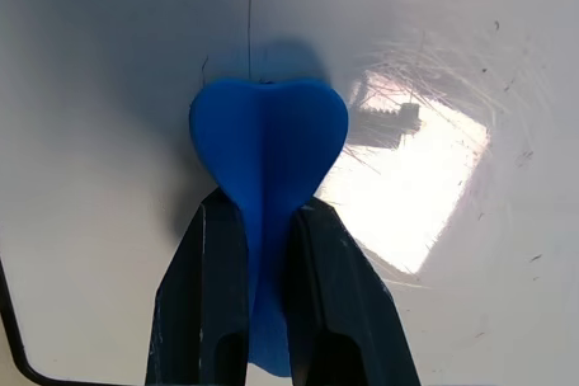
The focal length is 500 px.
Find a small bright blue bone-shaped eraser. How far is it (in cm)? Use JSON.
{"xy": [269, 139], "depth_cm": 10.7}
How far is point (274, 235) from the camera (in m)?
0.110
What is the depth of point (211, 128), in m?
0.106
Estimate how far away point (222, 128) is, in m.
0.106
